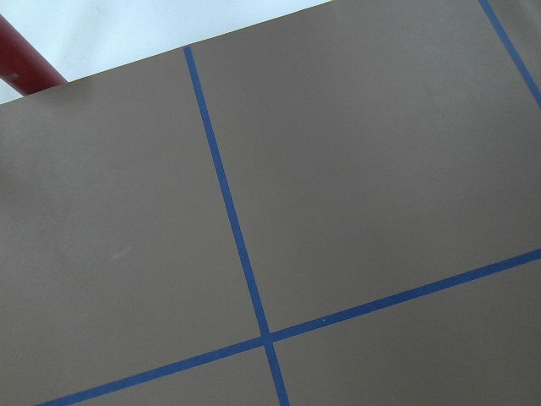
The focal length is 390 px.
How far away does the surface at column 539, row 280 sit from the point where this was shot?
a. 0.157 metres b. 0.427 metres c. 0.259 metres d. 0.706 metres
b. 0.427 metres

Could you estimate how far the surface at column 337, row 378 is from the camera?
a. 0.258 metres b. 0.420 metres
b. 0.420 metres

the depth at the surface at column 290, row 375?
a. 0.759 metres b. 0.238 metres c. 0.425 metres d. 0.133 metres
c. 0.425 metres

Report the depth value at the surface at column 371, row 77.
a. 0.110 metres b. 0.237 metres c. 0.509 metres
c. 0.509 metres

what is distance of the surface at column 314, row 191 to the camera
a. 0.476 metres b. 0.300 metres
a. 0.476 metres

